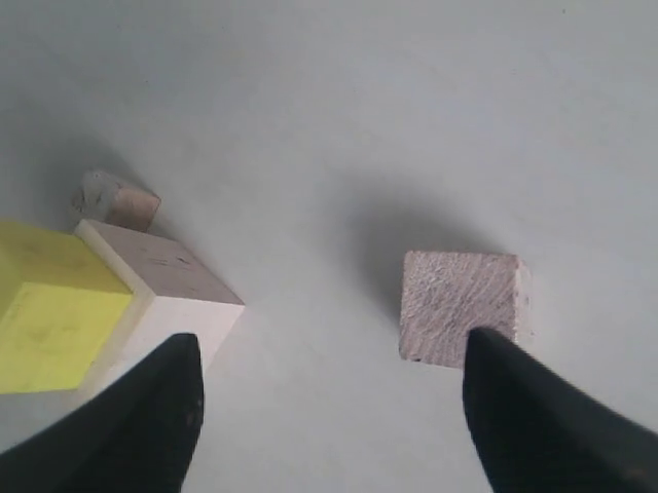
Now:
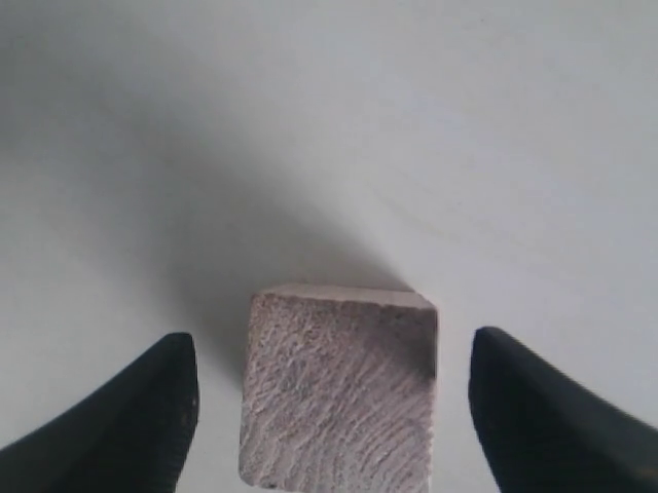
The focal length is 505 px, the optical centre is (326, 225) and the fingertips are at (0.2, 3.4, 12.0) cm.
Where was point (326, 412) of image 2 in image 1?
[449, 317]
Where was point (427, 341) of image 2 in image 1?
[511, 274]
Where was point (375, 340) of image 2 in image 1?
[479, 275]
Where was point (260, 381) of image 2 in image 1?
[410, 299]
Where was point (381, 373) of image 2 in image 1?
[483, 293]
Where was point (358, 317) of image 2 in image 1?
[468, 262]
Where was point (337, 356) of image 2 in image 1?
[455, 284]
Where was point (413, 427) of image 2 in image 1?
[504, 326]
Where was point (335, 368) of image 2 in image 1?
[454, 291]
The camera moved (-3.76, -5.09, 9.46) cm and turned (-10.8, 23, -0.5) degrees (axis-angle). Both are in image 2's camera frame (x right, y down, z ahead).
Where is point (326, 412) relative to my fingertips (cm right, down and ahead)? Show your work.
Match in image 1: (449, 317)
Lens distortion: small
Corrected for the turn = (449, 317) rotated by (10.8, -23, 0.5) degrees = (242, 219)
Disparity in y = 219 - 412 = -193 px
Pixels from centre = 219 - 225 = -6 px
Depth = (focal length · move down - pixels from centre · move ahead) / disparity = (505 · (-5.09) - (-6) · 9.46) / (-193) = (-2570.45 - (-56.76)) / (-193) = -2513.69 / (-193) = 13.0 cm
Right of the camera = (x - centre x) · depth / focal length = (326 - 326) · 13.0 / 505 = 0.0 cm
Down from the camera = (y - centre y) · depth / focal length = (412 - 225) · 13.0 / 505 = 4.8 cm
Offset = (right, down, depth) - fingertips = (0.0, 4.8, 13.0) - (0.2, 3.4, 12.0) = (-0.2, 1.4, 1.0) cm
Would closing now pinch that exact spot? maybe
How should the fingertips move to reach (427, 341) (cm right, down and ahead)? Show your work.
Match in image 1: (511, 274)
Lens distortion: small
Corrected for the turn = (511, 274) rotated by (10.8, -23, 0.5) degrees = (300, 178)
Disparity in y = 178 - 341 = -163 px
Pixels from centre = 178 - 225 = -47 px
Depth = (focal length · move down - pixels from centre · move ahead) / disparity = (505 · (-5.09) - (-47) · 9.46) / (-163) = (-2570.45 - (-444.62)) / (-163) = -2125.83 / (-163) = 13.0 cm
Right of the camera = (x - centre x) · depth / focal length = (427 - 326) · 13.0 / 505 = 2.6 cm
Down from the camera = (y - centre y) · depth / focal length = (341 - 225) · 13.0 / 505 = 3.0 cm
Offset = (right, down, depth) - fingertips = (2.6, 3.0, 13.0) - (0.2, 3.4, 12.0) = (2.4, -0.4, 1.0) cm
Would closing now pinch that exact spot? maybe
